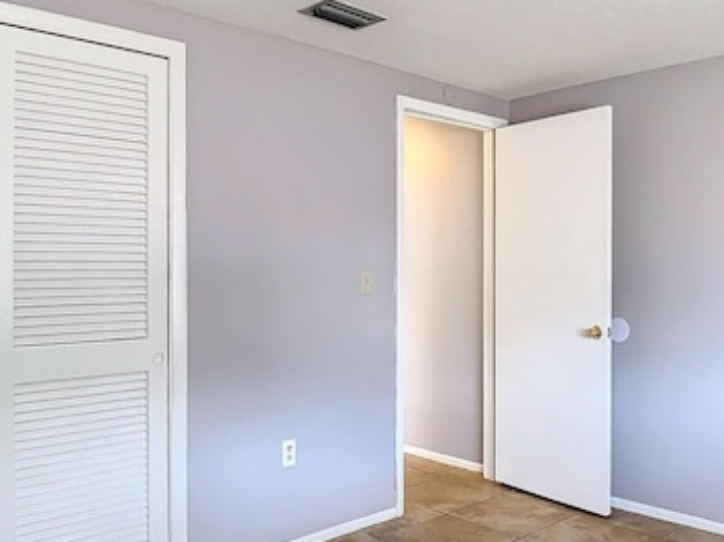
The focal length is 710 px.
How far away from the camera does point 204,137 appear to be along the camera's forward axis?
2855 mm

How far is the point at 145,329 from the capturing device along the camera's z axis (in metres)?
2.71

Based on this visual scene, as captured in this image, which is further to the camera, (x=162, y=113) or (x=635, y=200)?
(x=635, y=200)

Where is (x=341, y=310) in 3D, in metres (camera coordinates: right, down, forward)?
(-0.09, 0.19, 3.32)

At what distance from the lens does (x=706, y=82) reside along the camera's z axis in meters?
3.29

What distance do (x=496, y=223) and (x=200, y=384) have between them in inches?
77.9

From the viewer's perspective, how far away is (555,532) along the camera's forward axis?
10.8 ft

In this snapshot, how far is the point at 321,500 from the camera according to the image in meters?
3.23

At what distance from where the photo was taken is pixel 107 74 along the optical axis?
2.63 meters

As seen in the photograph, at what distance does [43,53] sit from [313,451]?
189 centimetres

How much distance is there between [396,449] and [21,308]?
1.84 metres

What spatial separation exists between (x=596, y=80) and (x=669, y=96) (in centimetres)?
42

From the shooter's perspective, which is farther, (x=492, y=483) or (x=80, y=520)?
(x=492, y=483)

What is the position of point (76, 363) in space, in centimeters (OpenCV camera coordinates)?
(-99, 33, 255)

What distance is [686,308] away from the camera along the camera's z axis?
3372 millimetres

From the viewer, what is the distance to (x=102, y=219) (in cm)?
262

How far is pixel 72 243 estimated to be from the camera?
2.56 m

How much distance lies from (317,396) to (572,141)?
182cm

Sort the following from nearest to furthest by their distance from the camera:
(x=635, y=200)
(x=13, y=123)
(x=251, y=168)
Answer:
(x=13, y=123) < (x=251, y=168) < (x=635, y=200)

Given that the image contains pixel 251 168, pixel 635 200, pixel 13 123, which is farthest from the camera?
pixel 635 200

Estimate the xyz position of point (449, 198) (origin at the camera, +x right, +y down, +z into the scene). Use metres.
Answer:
(0.56, -0.46, 4.53)

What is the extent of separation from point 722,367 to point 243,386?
2193mm
